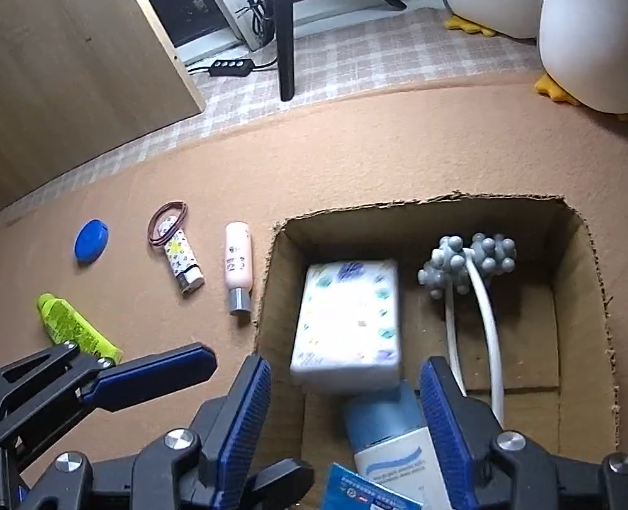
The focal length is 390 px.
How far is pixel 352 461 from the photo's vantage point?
0.665 ft

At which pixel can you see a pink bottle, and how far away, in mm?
[237, 270], 276 mm

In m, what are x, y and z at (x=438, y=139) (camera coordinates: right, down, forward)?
(0.096, -0.091, 0.284)

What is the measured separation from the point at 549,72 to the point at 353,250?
223mm

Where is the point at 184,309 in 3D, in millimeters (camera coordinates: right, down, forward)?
(-105, 43, 301)

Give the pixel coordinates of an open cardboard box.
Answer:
(590, 283)

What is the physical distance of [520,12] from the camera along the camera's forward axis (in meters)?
0.267

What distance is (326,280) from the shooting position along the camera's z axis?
0.224 meters

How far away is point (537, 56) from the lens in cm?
29.1

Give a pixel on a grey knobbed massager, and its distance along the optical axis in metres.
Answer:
(467,263), 0.182 metres

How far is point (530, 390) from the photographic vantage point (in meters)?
0.183

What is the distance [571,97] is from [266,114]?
0.285m

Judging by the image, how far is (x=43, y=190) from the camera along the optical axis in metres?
0.519

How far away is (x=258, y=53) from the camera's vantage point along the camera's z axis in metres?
0.433

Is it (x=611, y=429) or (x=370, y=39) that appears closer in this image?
(x=611, y=429)

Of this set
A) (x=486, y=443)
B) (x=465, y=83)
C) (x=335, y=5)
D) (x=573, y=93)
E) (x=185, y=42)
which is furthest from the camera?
(x=185, y=42)

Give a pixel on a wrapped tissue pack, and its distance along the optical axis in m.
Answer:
(348,324), 0.206 m

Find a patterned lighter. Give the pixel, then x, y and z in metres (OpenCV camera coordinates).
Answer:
(184, 261), at (-0.107, 0.005, 0.309)

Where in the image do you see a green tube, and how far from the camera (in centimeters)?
(73, 326), 32.8 centimeters

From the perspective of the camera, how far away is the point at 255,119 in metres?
0.376

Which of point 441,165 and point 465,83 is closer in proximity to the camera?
point 441,165

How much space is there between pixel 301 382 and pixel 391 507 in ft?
0.273

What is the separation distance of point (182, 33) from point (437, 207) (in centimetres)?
48.7
